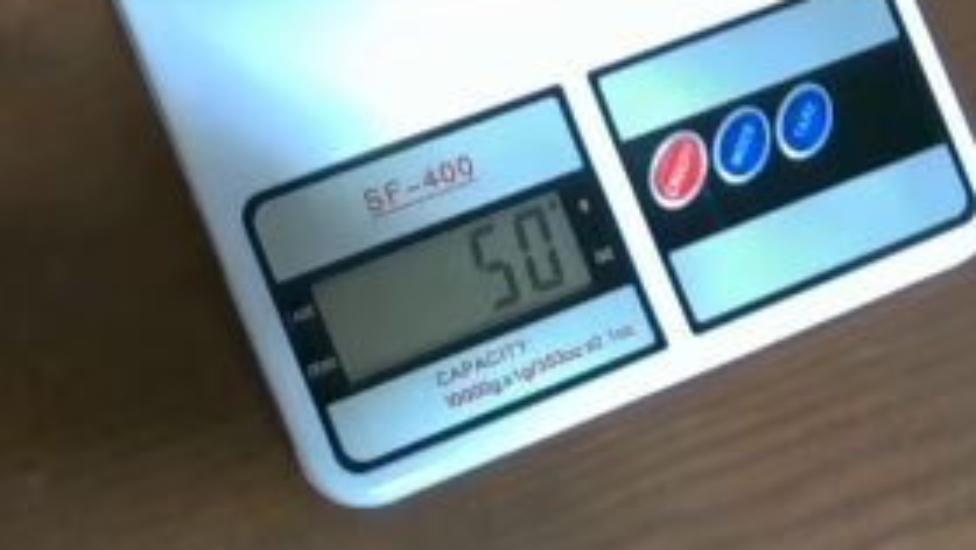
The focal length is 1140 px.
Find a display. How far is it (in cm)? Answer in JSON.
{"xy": [494, 267], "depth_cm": 21.7}
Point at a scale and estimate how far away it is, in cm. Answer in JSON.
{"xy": [582, 148], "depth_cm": 22.1}
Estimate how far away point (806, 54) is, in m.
0.23
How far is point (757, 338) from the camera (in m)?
0.22
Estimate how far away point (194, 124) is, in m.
0.21
